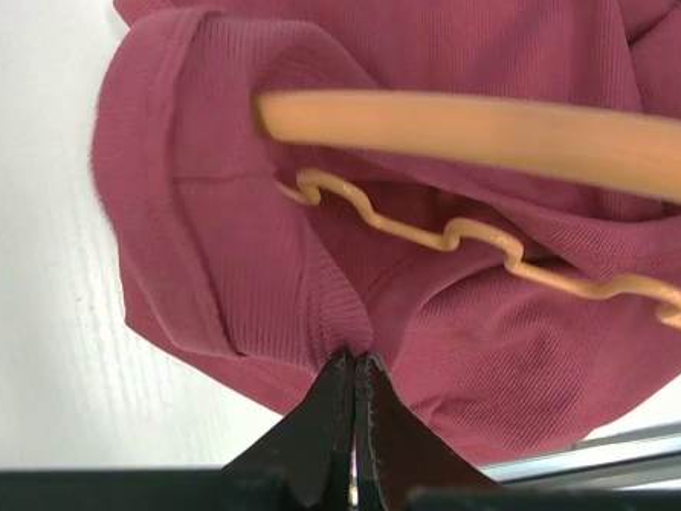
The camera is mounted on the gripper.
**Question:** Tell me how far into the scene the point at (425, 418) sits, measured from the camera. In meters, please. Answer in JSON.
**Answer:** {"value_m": 0.275}

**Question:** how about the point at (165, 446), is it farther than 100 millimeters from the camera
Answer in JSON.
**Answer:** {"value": true}

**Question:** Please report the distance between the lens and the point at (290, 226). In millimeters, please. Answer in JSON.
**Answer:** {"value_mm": 149}

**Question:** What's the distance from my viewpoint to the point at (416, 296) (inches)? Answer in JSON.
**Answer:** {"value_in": 9.0}

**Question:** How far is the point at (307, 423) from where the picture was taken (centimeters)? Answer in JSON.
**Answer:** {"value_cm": 9.7}

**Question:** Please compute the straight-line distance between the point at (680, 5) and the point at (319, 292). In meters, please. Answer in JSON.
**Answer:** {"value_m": 0.194}

